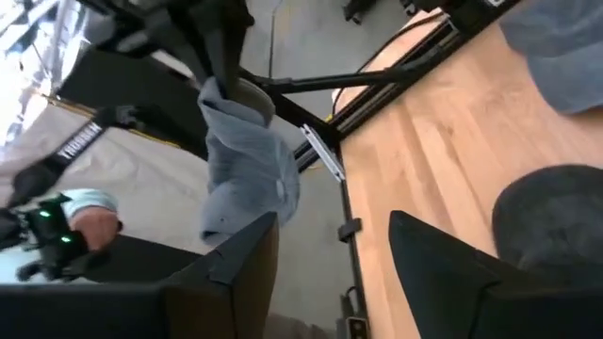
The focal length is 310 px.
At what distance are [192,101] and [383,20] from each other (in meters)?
1.84

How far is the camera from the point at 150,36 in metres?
0.25

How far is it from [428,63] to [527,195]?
13.24 inches

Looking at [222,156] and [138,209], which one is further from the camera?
[138,209]

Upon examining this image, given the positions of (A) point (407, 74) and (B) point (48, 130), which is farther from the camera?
(B) point (48, 130)

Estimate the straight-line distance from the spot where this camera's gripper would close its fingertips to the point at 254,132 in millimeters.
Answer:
139

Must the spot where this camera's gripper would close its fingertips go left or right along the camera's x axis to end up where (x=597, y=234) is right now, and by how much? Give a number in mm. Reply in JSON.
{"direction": "right", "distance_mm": 255}

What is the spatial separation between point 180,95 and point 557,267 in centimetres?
302.2

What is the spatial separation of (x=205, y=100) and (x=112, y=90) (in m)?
2.69

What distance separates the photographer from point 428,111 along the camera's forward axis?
0.57 meters

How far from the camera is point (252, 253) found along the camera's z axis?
0.07 meters

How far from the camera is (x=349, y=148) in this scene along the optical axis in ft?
2.35

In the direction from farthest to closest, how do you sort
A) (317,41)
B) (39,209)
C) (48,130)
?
(317,41) → (48,130) → (39,209)

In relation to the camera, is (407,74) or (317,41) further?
(317,41)

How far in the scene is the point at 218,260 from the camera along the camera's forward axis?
68 mm

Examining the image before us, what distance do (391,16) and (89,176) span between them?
7.644ft

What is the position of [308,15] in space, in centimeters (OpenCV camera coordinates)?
(6.8, -178.9, 344.6)

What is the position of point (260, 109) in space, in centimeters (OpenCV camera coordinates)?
(-3.7, -5.4, 26.4)

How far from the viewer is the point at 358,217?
0.60m

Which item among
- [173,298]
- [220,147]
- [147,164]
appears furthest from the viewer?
[147,164]

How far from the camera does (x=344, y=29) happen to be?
2679mm

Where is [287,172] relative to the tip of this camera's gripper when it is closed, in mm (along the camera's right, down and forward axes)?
(-22, -18, 129)

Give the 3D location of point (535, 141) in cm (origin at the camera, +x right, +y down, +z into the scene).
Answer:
(31.1, -4.1, 40.1)

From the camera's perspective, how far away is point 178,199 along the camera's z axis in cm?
225.2

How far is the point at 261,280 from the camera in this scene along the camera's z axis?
0.08 meters

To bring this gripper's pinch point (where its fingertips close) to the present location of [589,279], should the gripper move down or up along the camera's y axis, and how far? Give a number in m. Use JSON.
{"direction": "down", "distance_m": 0.081}

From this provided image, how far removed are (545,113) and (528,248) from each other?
0.20 metres
